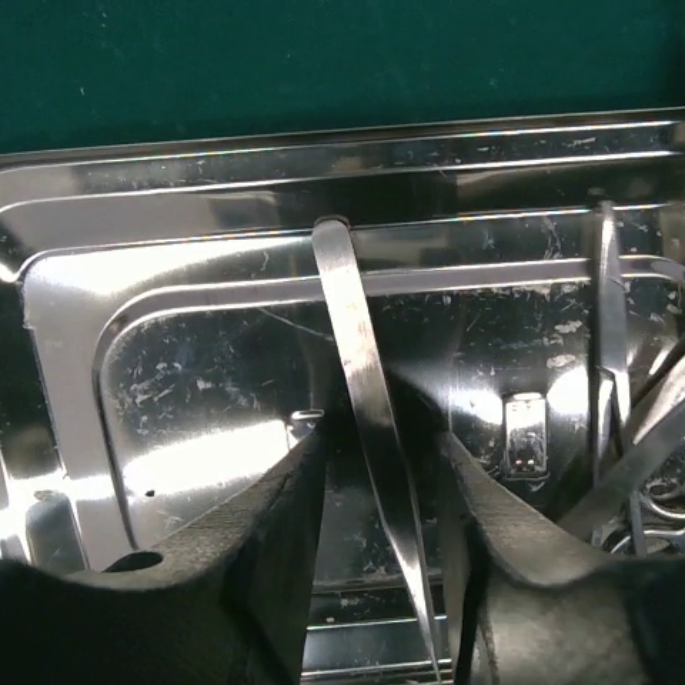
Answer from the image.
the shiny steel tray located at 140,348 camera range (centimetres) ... 14.5
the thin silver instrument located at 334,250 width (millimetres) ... 10
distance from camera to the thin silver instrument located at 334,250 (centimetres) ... 13.9
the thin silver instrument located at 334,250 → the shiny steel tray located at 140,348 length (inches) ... 2.3
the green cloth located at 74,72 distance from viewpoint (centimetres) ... 12.8
